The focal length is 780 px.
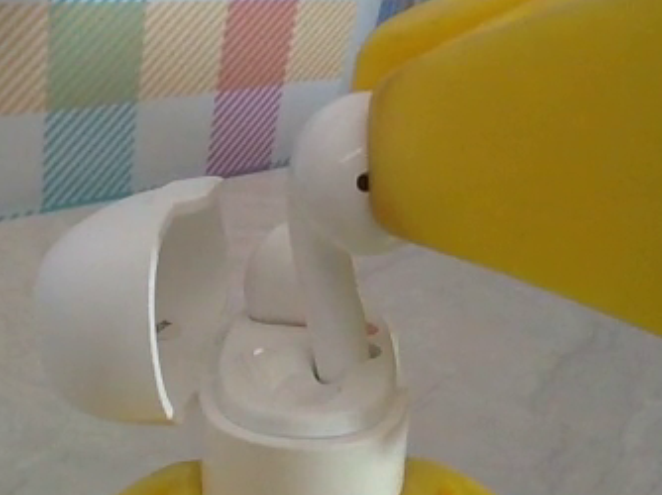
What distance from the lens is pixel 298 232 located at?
7.6 centimetres

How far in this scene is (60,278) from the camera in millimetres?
70

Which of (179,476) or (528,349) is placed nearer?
(179,476)

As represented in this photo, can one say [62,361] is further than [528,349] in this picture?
No

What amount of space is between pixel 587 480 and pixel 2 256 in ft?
1.417

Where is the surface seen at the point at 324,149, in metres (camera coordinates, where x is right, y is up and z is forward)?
(-0.001, 0.009, 0.072)

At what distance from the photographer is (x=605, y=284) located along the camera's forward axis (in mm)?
65

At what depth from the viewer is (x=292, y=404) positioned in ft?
0.230

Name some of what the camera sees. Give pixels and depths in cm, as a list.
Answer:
- white charging case (300, 442): 6.8 cm
- white earbud (330, 195): 7.2 cm

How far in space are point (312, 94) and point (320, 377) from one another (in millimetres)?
785

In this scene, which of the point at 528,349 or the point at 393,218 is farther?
the point at 528,349

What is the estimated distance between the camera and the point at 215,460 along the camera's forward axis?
0.236ft

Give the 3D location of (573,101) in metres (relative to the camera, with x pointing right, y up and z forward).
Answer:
(0.019, 0.011, 0.061)

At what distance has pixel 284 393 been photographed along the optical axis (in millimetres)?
72

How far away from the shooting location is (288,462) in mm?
68

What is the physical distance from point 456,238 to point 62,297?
0.117 ft

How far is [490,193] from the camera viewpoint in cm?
6.6

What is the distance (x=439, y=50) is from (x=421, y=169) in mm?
10
